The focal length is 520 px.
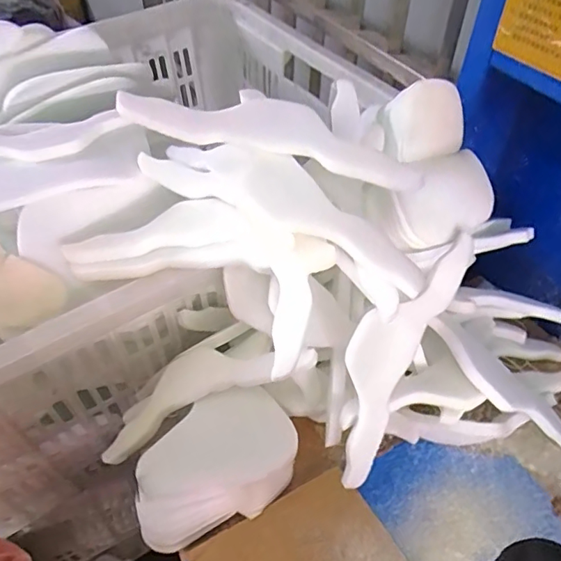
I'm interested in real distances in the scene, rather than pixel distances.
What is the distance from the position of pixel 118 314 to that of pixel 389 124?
29.4cm

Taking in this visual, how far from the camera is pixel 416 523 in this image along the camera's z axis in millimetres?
466

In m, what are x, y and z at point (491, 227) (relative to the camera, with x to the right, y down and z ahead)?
(0.228, -0.058, 0.559)

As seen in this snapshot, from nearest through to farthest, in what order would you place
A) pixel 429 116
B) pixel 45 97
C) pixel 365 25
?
pixel 429 116 < pixel 45 97 < pixel 365 25

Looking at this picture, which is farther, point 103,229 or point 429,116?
point 103,229

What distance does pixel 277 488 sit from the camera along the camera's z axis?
0.471 metres

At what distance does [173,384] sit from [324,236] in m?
0.222

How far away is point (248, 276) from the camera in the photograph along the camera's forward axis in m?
0.481

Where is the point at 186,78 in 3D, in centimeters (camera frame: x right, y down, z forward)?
(-16.9, -36.5, 93.4)

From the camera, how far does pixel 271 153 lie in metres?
0.442

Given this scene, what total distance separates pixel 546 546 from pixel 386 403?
0.559ft

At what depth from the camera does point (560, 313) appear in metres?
0.550

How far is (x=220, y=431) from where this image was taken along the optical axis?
1.550 feet

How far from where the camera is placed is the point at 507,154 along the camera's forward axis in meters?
0.585

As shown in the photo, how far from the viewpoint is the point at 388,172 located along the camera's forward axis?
0.405 m

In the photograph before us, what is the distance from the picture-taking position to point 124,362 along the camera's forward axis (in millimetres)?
565

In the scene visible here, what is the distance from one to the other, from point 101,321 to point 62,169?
167mm

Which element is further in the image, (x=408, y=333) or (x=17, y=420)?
(x=17, y=420)

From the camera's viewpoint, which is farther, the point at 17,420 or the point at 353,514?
the point at 17,420

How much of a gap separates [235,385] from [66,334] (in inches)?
6.24

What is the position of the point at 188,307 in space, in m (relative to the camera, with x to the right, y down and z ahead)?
(-0.100, 0.029, 0.563)

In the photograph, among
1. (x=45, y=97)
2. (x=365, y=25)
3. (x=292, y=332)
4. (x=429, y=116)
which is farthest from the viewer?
(x=365, y=25)

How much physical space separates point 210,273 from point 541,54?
1.087 ft
